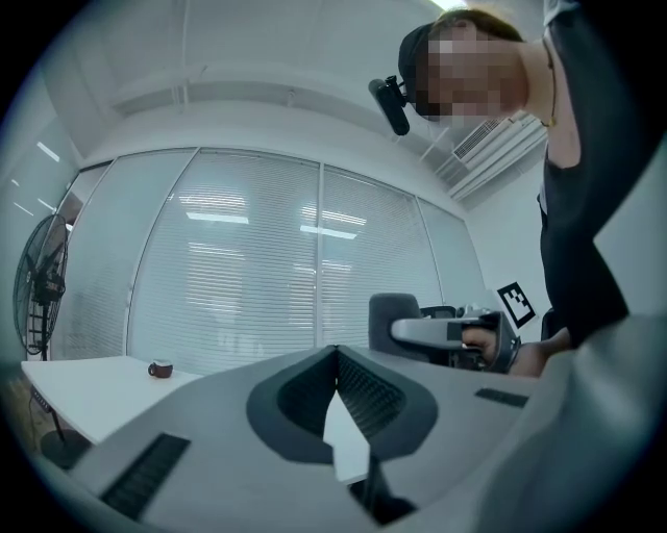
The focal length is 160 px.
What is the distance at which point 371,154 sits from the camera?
1434 millimetres

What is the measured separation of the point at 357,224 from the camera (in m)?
1.073

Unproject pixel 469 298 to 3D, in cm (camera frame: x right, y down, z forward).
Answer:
(137.3, 34.5, 128.7)

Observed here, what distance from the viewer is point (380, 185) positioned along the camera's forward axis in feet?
4.310

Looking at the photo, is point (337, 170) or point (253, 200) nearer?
point (253, 200)

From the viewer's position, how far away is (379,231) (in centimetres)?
112.0

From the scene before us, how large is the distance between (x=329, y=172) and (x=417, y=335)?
1.313 m

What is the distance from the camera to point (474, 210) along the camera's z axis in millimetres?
1778

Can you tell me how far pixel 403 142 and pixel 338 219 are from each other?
1.815m

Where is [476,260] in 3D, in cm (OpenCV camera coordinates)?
(178.1, -4.6, 156.6)

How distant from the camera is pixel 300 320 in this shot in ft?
2.560

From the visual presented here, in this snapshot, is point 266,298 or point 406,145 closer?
point 266,298

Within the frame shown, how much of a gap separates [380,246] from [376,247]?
3.9 cm

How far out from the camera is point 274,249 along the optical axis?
2.767 ft

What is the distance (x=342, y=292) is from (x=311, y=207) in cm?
58.4

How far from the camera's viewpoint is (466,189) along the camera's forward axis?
1.658 m

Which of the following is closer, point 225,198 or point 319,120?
point 225,198

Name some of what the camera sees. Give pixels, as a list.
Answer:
- small cup [159,369]
